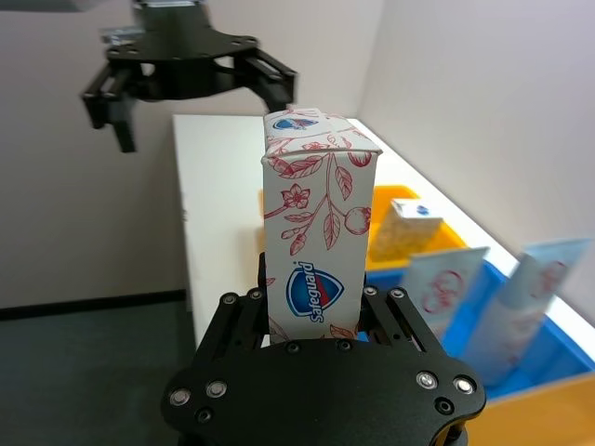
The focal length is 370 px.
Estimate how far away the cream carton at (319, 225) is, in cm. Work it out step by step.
True span ≈ 3.8 cm
Edge pixels: (263, 225), (369, 225)
Apparent span = 369 - 263 = 106 px
Depth = focal length × true span / apparent span = 370 × 3.8 / 106 = 13.3 cm
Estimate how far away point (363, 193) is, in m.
0.12
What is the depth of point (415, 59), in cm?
75.7
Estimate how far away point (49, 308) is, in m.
1.14
